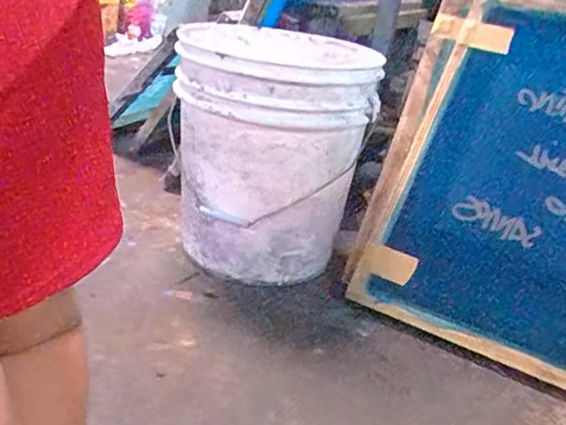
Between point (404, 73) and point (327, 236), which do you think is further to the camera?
point (404, 73)

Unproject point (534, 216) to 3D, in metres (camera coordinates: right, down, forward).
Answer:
(0.357, 0.006, 0.839)

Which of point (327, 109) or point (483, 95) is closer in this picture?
point (327, 109)

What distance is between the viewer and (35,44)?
0.337m

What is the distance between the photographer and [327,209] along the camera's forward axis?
890 mm

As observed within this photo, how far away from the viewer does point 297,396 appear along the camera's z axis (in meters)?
0.755

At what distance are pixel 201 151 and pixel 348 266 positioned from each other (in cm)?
28.8

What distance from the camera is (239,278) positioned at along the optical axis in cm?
92.2

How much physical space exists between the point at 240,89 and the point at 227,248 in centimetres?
24.7

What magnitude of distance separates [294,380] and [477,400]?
23.8 cm

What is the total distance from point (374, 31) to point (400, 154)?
348 mm

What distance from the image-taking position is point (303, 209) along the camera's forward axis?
86.4 centimetres

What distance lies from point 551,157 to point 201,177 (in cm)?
50.6

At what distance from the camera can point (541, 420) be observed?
726 mm

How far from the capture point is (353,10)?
3.763 ft

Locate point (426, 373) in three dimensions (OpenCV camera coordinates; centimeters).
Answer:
(19.6, 22.0, 81.1)

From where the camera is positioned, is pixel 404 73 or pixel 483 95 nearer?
pixel 483 95

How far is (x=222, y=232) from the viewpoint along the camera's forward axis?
87.3 centimetres

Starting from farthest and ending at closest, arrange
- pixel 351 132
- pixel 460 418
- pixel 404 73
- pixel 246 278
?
1. pixel 404 73
2. pixel 246 278
3. pixel 351 132
4. pixel 460 418

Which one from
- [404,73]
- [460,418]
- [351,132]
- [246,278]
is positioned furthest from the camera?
[404,73]

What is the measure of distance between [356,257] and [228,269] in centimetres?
19.9

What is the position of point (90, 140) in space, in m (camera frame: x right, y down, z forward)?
(-0.107, -0.040, 0.328)

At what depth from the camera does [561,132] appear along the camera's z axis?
0.813 metres
